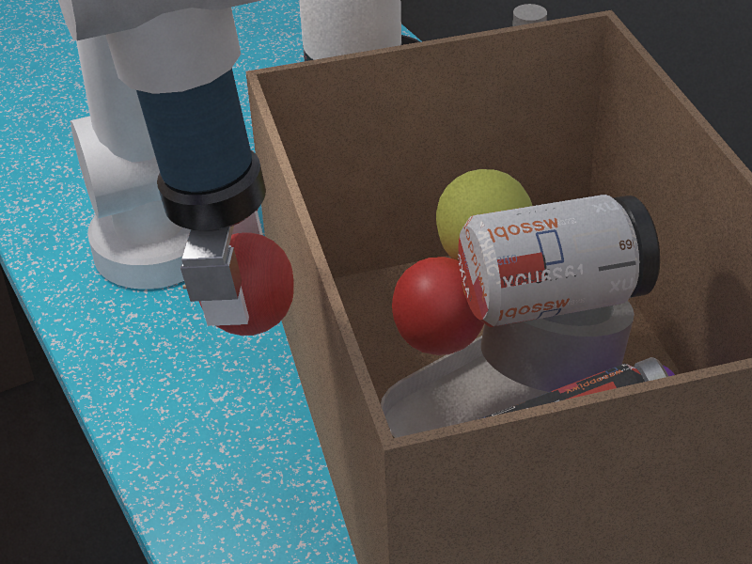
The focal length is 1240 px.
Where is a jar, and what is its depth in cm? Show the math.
Position in the image: (557, 258)
Opposite edges: (461, 274), (658, 243)
Size in the image = √((658 - 461)² + (274 - 243)²) = 199 px
Physical size ≈ 13.3 cm
Depth = focal length · physical size / size in the image = 1240 · 13.3 / 199 = 82.9 cm
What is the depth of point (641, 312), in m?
1.048
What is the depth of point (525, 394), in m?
0.978
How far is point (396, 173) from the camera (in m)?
1.041
